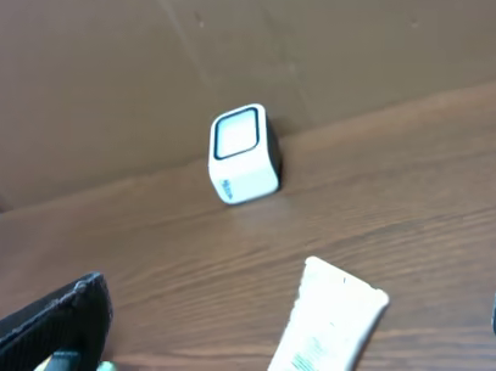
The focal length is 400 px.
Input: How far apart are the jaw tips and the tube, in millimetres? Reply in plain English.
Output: About 250 mm straight-line.
